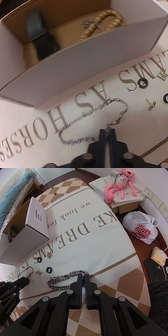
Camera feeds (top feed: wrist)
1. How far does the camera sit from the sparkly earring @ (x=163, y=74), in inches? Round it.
5 in.
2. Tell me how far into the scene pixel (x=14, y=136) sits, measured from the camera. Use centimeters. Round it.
Close to 14 cm.
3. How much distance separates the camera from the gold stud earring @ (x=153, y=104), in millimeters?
Its depth is about 129 mm.
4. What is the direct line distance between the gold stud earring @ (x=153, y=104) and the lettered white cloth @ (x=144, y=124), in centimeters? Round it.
The distance is about 3 cm.
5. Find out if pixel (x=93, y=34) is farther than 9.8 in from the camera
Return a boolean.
False
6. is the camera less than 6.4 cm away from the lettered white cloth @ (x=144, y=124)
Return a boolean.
False
